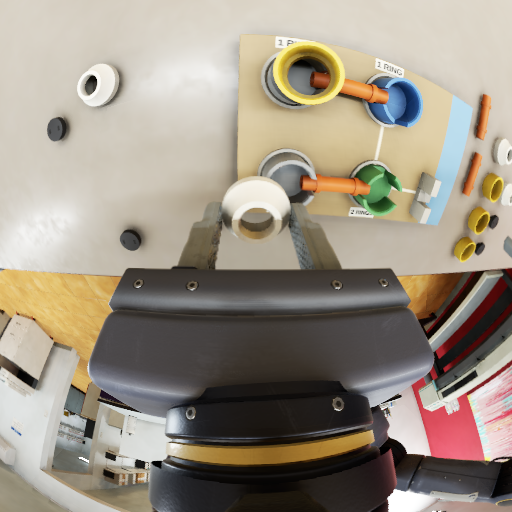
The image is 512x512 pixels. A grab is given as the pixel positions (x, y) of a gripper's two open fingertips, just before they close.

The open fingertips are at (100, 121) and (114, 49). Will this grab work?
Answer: Yes

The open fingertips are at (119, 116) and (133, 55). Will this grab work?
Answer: No

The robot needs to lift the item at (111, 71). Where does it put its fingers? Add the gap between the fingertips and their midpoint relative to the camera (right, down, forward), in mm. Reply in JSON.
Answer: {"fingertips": [[99, 114], [110, 55]], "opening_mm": 71, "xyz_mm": [-166, -186, 145]}

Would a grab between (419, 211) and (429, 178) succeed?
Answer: No

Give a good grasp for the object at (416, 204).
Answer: [[412, 193], [435, 198]]

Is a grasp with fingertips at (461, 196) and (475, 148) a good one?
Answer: Yes

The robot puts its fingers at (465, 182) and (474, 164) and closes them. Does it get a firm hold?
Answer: No

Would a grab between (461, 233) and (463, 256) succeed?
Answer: Yes

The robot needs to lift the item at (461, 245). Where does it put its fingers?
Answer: [[451, 258], [471, 233]]

